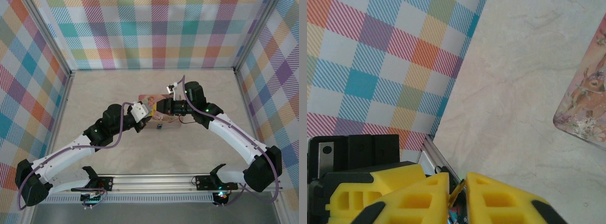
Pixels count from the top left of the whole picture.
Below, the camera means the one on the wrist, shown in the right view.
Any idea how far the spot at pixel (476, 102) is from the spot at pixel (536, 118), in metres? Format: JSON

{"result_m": 0.209}

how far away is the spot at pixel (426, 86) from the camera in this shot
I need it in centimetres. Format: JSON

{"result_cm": 71.9}

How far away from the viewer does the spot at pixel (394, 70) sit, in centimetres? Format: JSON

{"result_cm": 64.7}

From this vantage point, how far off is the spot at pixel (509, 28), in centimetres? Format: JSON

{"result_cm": 50.0}

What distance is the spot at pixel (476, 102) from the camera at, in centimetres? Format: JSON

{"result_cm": 54.9}

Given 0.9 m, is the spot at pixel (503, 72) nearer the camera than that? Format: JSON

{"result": true}

